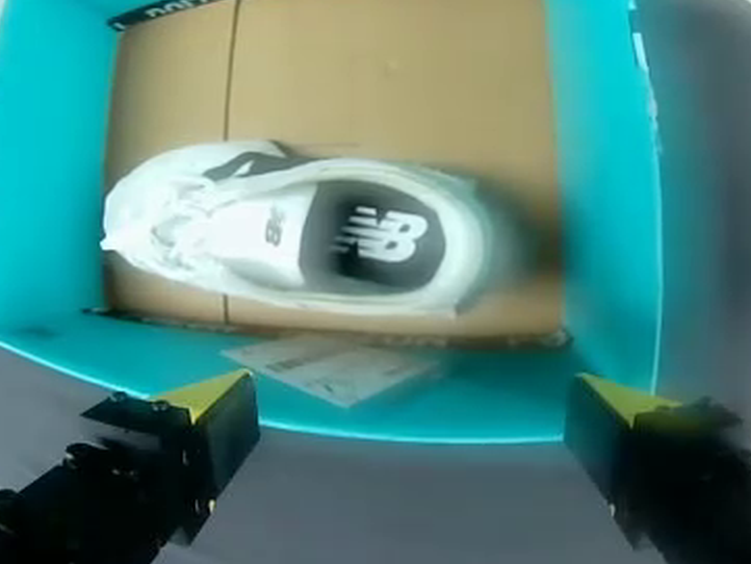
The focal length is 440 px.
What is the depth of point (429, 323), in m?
0.30
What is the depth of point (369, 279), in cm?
25.6
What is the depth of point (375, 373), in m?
0.22
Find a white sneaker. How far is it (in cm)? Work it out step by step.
Pixel: (342, 236)
Edge pixels: (299, 306), (323, 160)
Span in the image = √((323 - 299)² + (306 - 160)²) = 148 px
Real span ≈ 8.0 cm
Depth = focal length · real span / span in the image = 440 · 8.0 / 148 = 23.8 cm
